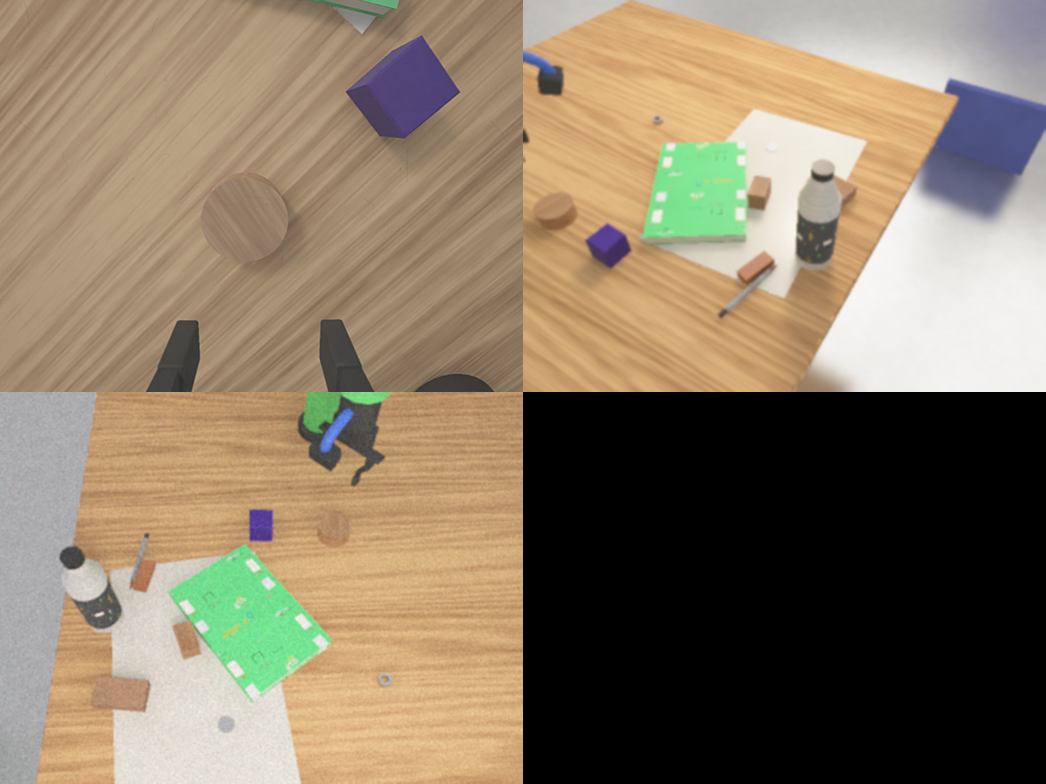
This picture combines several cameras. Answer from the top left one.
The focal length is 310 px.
**Question:** depth of the cube located at (403, 90)
Answer in inches.
**Answer:** Approx. 7.2 in.

**Question:** Is the cylinder located at (244, 217) less than 4 in out from the lens? Reply YES or NO.
**Answer:** NO.

**Question:** Along the camera's optical axis, how much farther is pixel (313, 373) than pixel (172, 217)? Answer in inches.
**Answer:** Approx. 1.4 in.

